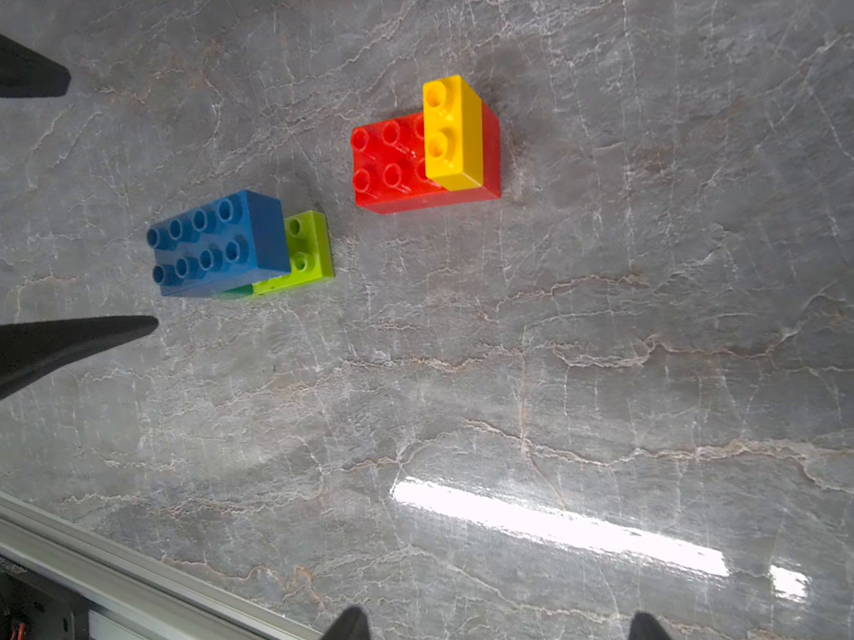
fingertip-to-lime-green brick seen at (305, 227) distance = 20.1cm.
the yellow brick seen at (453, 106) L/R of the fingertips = Left.
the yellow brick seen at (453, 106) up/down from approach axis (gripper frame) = Up by 9.7cm.
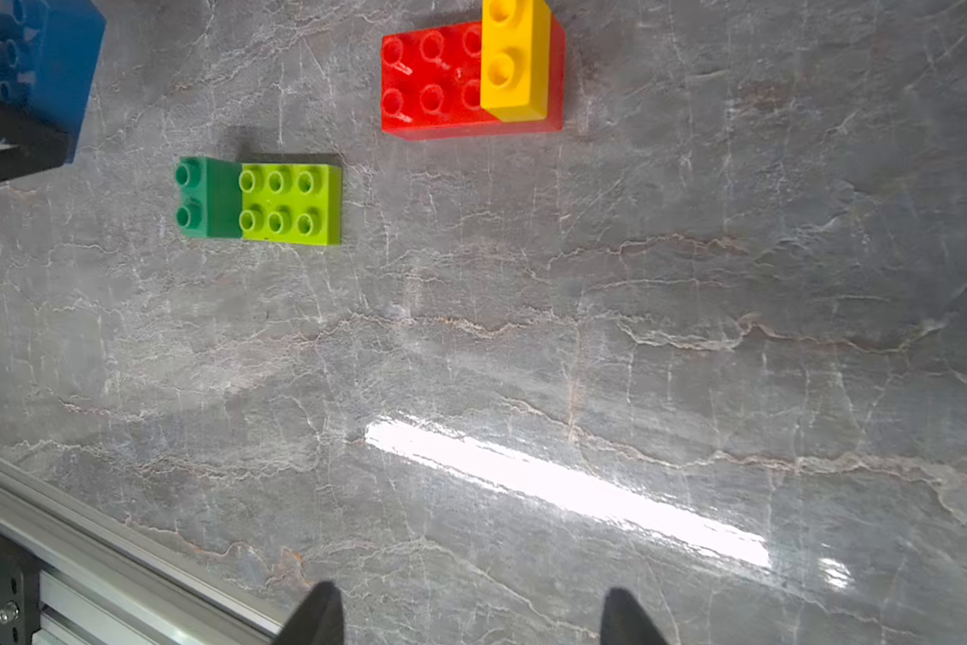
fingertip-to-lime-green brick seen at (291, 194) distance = 18.0cm.
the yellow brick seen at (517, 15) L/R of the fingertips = Right.
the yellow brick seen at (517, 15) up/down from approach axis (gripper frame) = Up by 9.4cm.
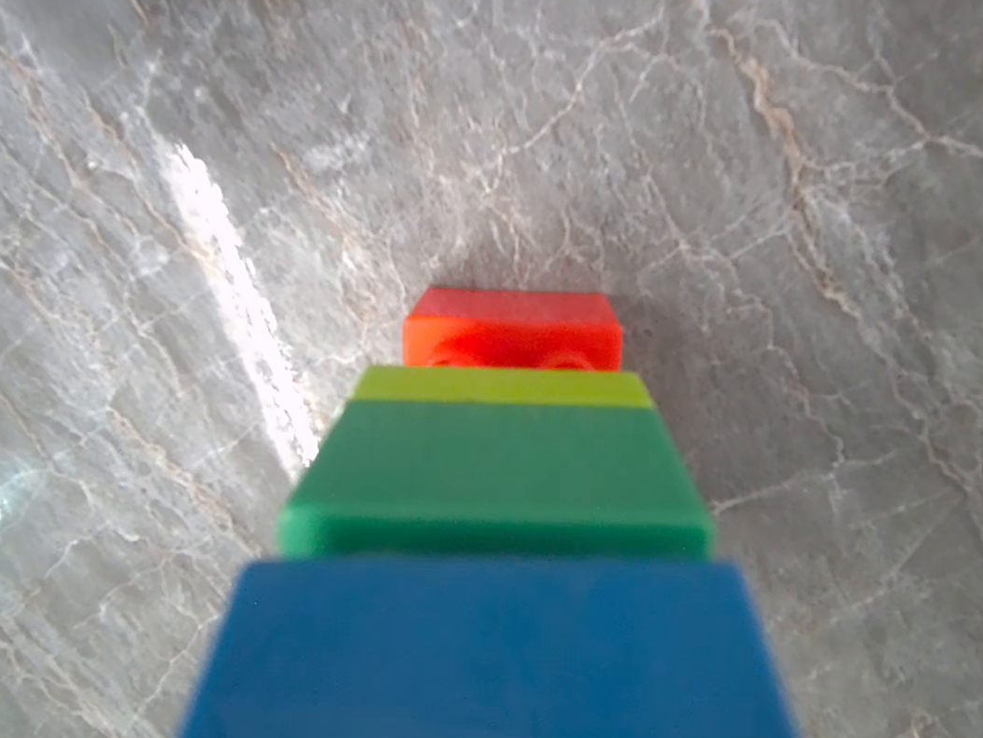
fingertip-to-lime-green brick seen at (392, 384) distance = 5.2cm.
